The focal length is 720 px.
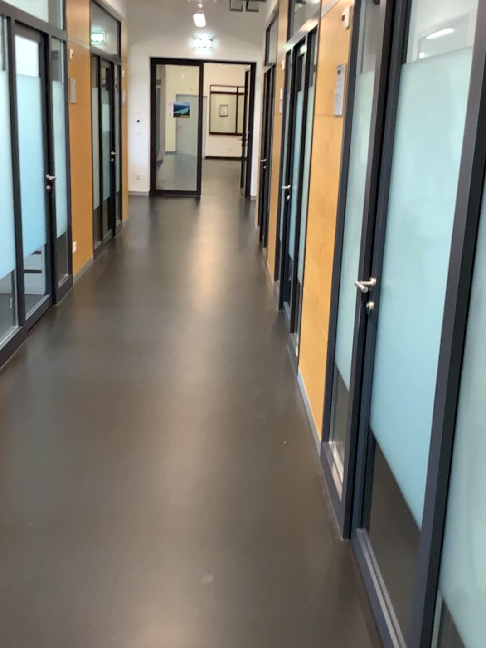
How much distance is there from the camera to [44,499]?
2.96 metres

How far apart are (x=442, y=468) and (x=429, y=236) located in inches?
23.7

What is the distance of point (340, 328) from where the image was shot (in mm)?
3181

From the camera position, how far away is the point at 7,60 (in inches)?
169

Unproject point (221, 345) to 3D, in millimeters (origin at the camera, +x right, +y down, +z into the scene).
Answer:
(-146, 147, 4956)

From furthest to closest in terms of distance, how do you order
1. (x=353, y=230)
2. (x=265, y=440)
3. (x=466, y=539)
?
(x=265, y=440)
(x=353, y=230)
(x=466, y=539)

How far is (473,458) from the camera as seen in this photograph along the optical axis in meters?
1.52

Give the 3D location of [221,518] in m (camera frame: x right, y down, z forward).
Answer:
(-0.08, 0.76, 2.88)

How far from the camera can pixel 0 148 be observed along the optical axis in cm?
423

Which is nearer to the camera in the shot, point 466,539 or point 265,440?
point 466,539

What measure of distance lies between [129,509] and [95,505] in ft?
0.45

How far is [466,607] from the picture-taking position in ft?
5.12

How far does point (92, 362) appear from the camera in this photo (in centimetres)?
451

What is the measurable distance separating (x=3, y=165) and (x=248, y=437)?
2223mm

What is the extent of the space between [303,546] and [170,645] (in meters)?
0.67

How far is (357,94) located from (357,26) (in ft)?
0.75

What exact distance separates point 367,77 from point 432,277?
88 cm

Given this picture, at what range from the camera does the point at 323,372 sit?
366 cm

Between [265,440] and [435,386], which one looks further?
[265,440]

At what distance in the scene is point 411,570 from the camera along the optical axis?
2.24 meters

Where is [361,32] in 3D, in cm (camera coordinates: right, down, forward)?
(40, -99, 239)

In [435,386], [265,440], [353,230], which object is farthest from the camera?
[265,440]

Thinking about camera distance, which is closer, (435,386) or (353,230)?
(435,386)
